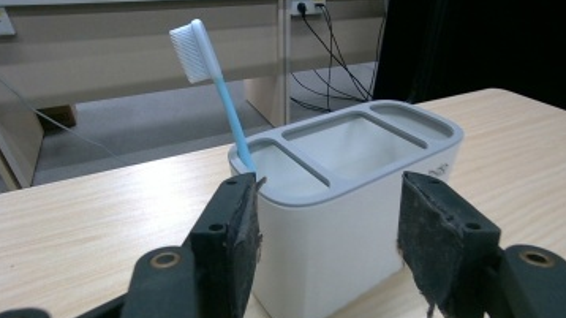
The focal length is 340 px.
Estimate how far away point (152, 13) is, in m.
1.258
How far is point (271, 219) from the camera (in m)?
0.171
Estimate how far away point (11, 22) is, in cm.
108.3
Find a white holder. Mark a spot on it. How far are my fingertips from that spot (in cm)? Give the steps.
Where the fingertips would meet: pixel (332, 196), depth ~ 11.4 cm
White holder: pixel (332, 160), depth ~ 26.4 cm
Forward = object depth - fingertip depth = 26.4 - 11.4 = 15.0 cm
Right of the fingertips ~ 1.3 cm
Down from the fingertips ~ -1.8 cm
Straight-line distance = sqrt(forward**2 + right**2 + down**2) = sqrt(15.0**2 + 1.3**2 + (-1.8)**2) = 15.2 cm
